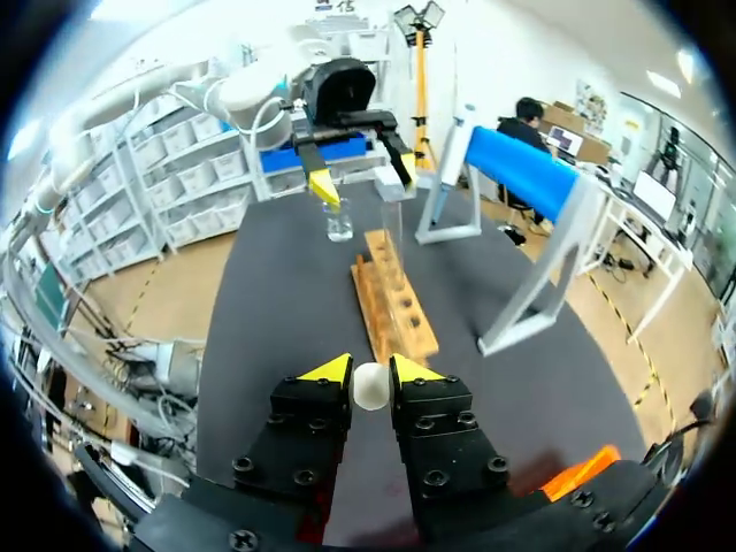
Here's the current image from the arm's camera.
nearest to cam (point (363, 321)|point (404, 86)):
point (363, 321)
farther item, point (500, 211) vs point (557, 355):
point (500, 211)
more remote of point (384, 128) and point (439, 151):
point (439, 151)
